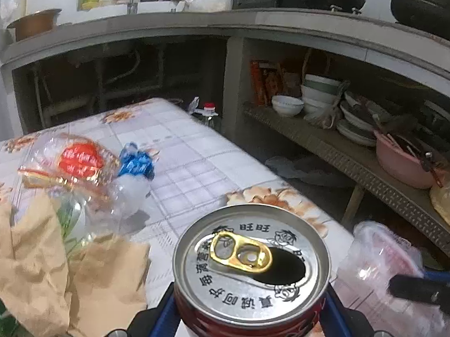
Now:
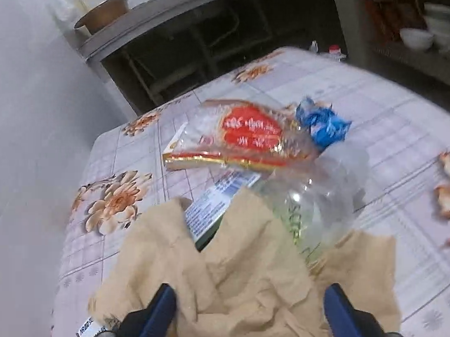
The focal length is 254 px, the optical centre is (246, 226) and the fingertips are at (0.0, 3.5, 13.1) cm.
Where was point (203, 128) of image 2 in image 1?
[48, 154]
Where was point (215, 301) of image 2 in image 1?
[11, 255]
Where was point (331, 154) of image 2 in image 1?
[117, 182]
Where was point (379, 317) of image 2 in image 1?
[126, 301]
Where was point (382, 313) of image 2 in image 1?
[129, 299]
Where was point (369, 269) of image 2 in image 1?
[125, 266]
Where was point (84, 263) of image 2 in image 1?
out of view
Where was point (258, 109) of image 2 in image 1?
[94, 147]
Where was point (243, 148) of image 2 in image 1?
[68, 174]
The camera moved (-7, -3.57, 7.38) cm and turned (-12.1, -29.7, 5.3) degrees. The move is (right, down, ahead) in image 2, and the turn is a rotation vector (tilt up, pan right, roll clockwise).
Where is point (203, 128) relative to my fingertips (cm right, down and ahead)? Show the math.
In image 1: (48, 154)
Lens distortion: too large to triangulate
Depth ≈ 22.6 cm
Right of the camera ≈ -4.1 cm
Down from the camera ≈ -9.3 cm
From the fingertips = (right, down, depth) - fingertips = (-4.1, -9.3, 22.6) - (0.0, 3.5, 13.1) = (-4.1, -12.8, 9.5) cm
Between the fingers? no
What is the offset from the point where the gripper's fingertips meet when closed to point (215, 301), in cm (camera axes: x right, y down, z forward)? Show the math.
In image 1: (11, 255)
Lens distortion: too large to triangulate
Depth ≈ 11.2 cm
Right of the camera = (x - centre x) · depth / focal length = (215 - 246) · 11.2 / 254 = -1.4 cm
Down from the camera = (y - centre y) · depth / focal length = (301 - 226) · 11.2 / 254 = 3.3 cm
From the fingertips = (right, down, depth) - fingertips = (-1.4, 3.3, 11.2) - (0.0, 3.5, 13.1) = (-1.4, -0.2, -1.9) cm
Between the fingers? yes
